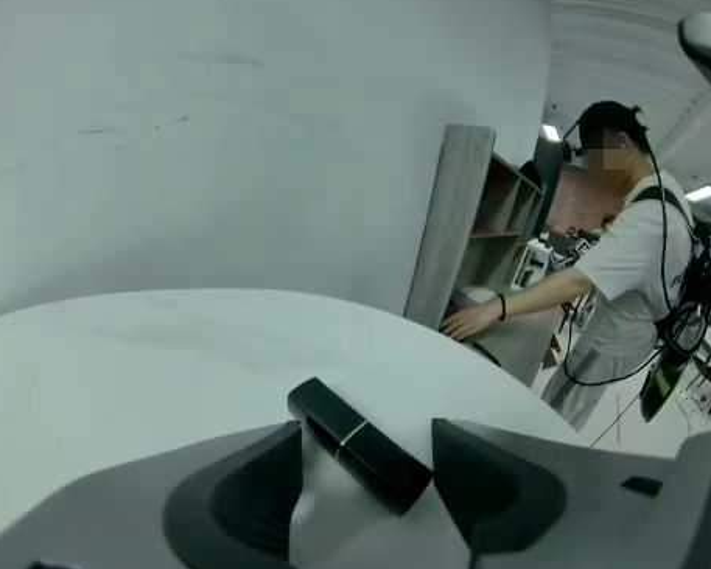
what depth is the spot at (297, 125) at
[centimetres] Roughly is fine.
~33 centimetres
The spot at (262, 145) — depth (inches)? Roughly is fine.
~12 inches
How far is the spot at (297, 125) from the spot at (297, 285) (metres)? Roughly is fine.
~0.28 metres
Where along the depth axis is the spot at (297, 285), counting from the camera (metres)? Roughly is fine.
~0.45 metres
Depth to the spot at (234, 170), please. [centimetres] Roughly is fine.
~30 centimetres
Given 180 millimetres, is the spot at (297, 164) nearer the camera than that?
No
